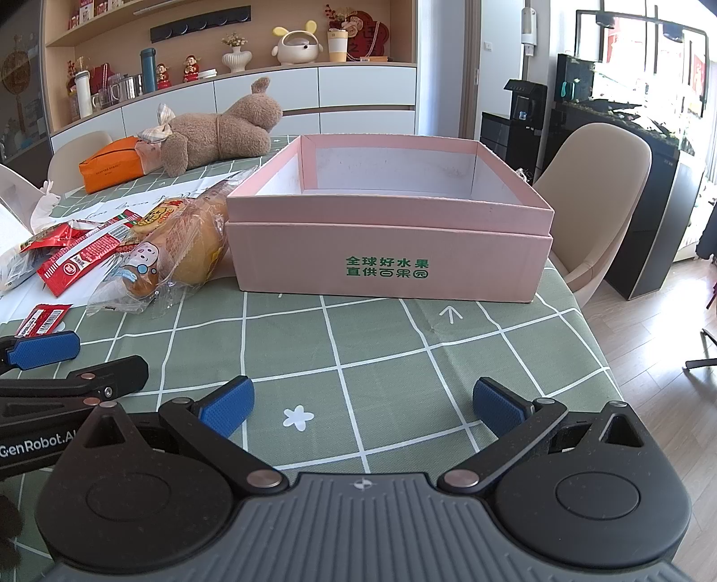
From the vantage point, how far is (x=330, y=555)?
38mm

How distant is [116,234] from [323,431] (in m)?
0.304

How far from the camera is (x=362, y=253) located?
0.638 ft

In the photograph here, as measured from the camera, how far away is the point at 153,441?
0.238ft

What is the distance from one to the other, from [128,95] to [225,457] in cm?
154.4

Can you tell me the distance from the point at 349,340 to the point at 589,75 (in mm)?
2346

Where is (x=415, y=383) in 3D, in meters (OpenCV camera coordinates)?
(0.026, 0.040, 0.158)

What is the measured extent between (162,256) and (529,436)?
209 millimetres

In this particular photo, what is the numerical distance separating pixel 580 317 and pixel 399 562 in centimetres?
21.0

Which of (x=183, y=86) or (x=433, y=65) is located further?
(x=433, y=65)

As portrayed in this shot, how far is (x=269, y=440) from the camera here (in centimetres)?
13.3

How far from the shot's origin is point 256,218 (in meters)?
0.187

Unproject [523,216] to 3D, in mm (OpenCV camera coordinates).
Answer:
(92, -48, 169)

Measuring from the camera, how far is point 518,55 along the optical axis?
7.133 feet

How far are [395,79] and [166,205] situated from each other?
1233 mm

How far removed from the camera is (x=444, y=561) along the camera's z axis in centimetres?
3.7

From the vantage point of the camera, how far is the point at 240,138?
0.478 metres

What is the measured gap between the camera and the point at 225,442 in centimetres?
6.6

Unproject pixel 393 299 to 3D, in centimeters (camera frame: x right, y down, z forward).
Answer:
(2.0, -0.1, 20.9)

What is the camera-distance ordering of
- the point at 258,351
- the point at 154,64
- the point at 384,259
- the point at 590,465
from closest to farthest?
the point at 590,465, the point at 258,351, the point at 384,259, the point at 154,64

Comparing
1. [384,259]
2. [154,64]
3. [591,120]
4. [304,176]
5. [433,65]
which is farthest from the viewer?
[433,65]

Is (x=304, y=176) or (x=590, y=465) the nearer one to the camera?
(x=590, y=465)

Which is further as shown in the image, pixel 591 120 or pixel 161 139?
pixel 591 120
